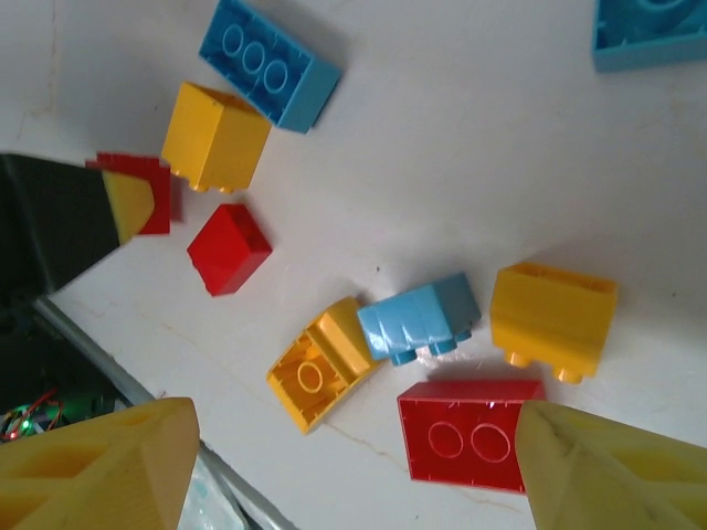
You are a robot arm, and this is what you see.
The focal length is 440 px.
Which side of the light blue lego seen at 283,80, right or left in the camera view, faces away from the yellow hollow lego seen at 550,314?
(A) left (B) right
=> A
If a cloth is pulled across the picture starting from the right edge, which gets covered first: the light blue lego seen at 283,80 or the red lego seen at 460,424?
(A) the red lego (B) the light blue lego
=> A
If an editor dragged the two together until they overlapped, respecting occlusion by depth, which of the light blue lego seen at 283,80 or the yellow hollow lego seen at 550,314 would stay fully visible?
(A) the light blue lego (B) the yellow hollow lego
=> B
Suppose the yellow hollow lego seen at 550,314 is slid to the right in the camera's view while the gripper stays still. Relative to the gripper, is the yellow hollow lego seen at 550,314 moving toward it or away from it?
(A) toward it (B) away from it
=> B
If this photo were turned upside down, which would then appear higher in it: the yellow hollow lego seen at 550,314 or the light blue lego seen at 283,80?
(A) the yellow hollow lego (B) the light blue lego
=> A
Suppose a depth sensor's output is colored so far things are bright and near things are dark. Which of the light blue lego seen at 283,80 or the yellow hollow lego seen at 550,314 shows up darker?
(A) the yellow hollow lego (B) the light blue lego
=> A
